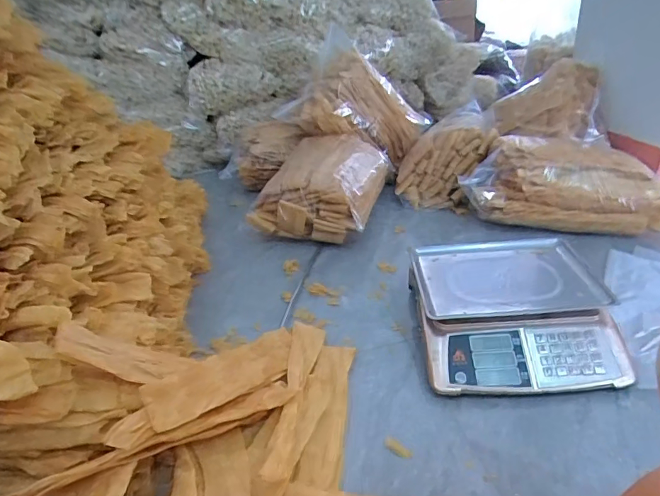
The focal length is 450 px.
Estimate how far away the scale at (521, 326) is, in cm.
86.9
